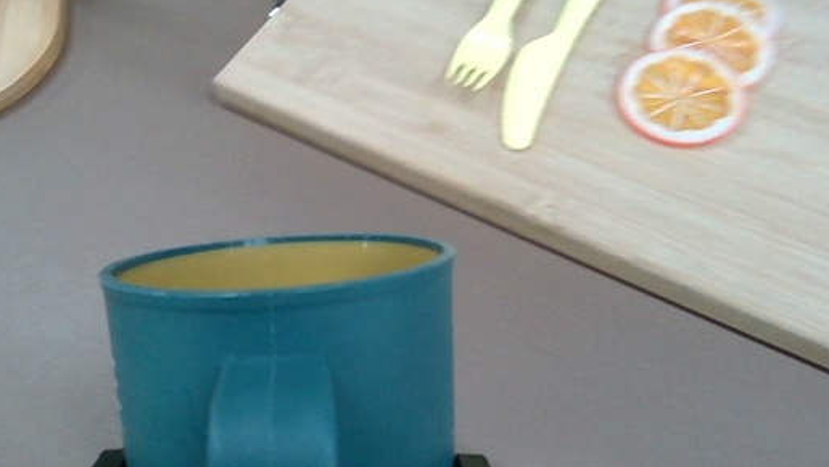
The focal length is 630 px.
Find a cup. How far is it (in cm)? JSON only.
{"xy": [284, 366], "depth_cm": 10.8}
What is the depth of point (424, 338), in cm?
12.5
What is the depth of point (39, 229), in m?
0.314
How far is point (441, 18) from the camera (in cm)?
34.8
